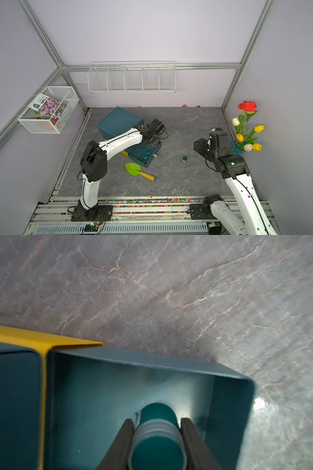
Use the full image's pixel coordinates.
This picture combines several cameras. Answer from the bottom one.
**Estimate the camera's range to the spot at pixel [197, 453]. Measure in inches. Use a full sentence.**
Relative to the camera, the spot at pixel [197, 453] sits at a depth of 2.5 in.

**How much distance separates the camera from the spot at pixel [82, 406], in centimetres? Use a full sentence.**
From where the picture was taken, the spot at pixel [82, 406] is about 16.9 cm away.

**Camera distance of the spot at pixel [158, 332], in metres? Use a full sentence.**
From the lens, the spot at pixel [158, 332] is about 0.148 m away.

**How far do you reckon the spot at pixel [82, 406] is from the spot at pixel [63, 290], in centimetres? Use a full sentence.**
The 3D distance between the spot at pixel [82, 406] and the spot at pixel [63, 290] comes to 13.9 cm.

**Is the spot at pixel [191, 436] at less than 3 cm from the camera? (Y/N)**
N

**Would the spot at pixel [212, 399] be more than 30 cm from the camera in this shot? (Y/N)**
N

